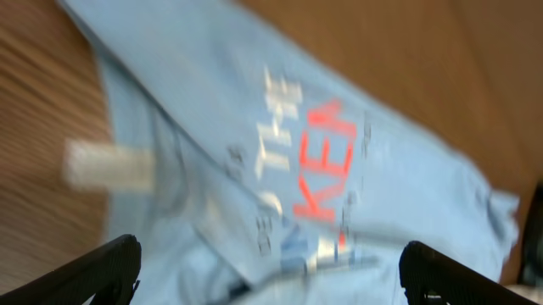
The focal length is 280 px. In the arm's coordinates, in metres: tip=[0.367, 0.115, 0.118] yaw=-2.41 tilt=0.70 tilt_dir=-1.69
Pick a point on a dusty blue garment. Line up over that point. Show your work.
Dusty blue garment: at (306, 180)
Where the gripper would land: (178, 195)
Error right in the image ≈ 0.121 m
Error up in the image ≈ 0.004 m
Image right, in the arm's axes = (cos(yaw), sin(yaw)) = (cos(-2.41), sin(-2.41)) = (-0.744, -0.668)
Image up, in the arm's axes = (-sin(yaw), cos(yaw)) = (0.668, -0.744)
Move = error right × image right + error up × image up = 0.121 × (-0.744, -0.668) + 0.004 × (0.668, -0.744) = (-0.087, -0.084) m
Target = tip + move = (0.367, 0.115) + (-0.087, -0.084) = (0.280, 0.031) m
Distance to move = √((-0.087)² + (-0.084)²) = 0.121 m
Already lined up (within 0.02 m)? 0.121 ≥ 0.02, so no
